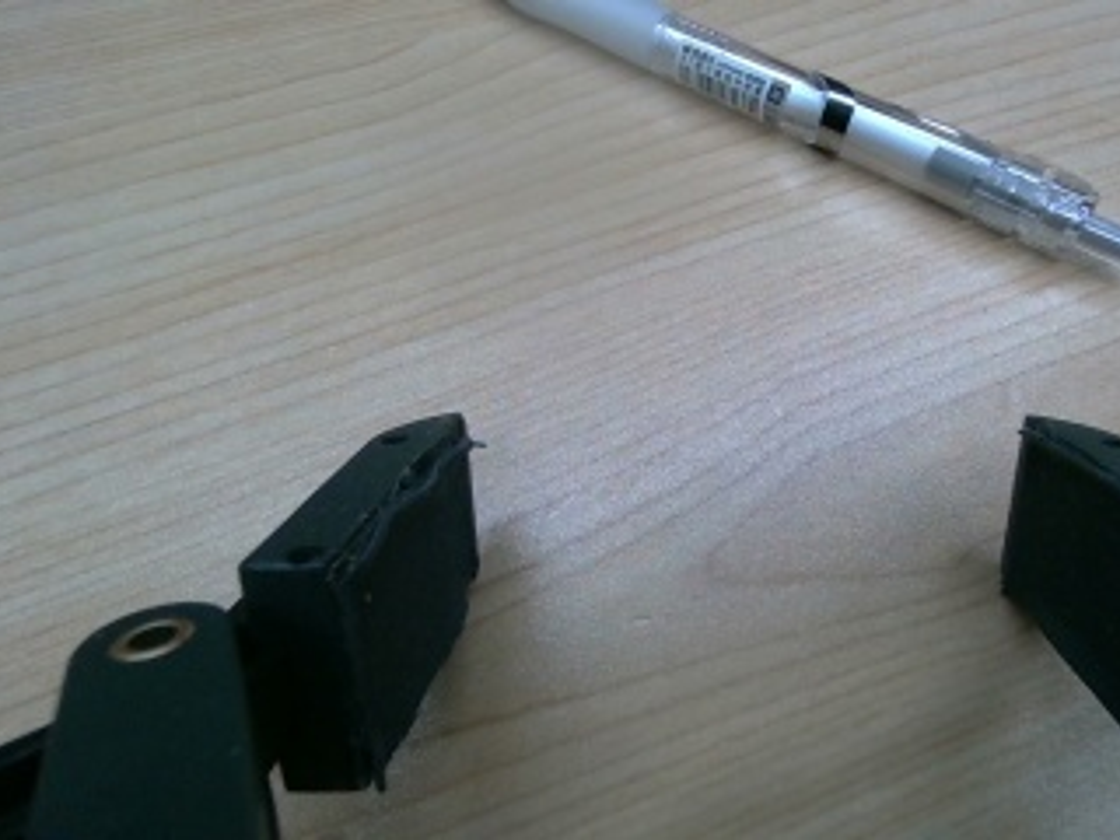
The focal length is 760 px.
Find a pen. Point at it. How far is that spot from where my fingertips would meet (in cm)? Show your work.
Where the fingertips would meet: pixel (734, 463), depth ≈ 11.2 cm
Pen: pixel (1027, 201), depth ≈ 12.4 cm
Ahead = object depth - fingertip depth = 12.4 - 11.2 = 1.2 cm
Right of the fingertips ≈ 5.0 cm
Down from the fingertips ≈ -4.3 cm
Distance = √(ahead² + right² + down²) = √(1.2² + 5.0² + (-4.3)²) = 6.7 cm
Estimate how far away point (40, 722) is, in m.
0.094
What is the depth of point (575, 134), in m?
0.145
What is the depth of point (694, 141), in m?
0.144
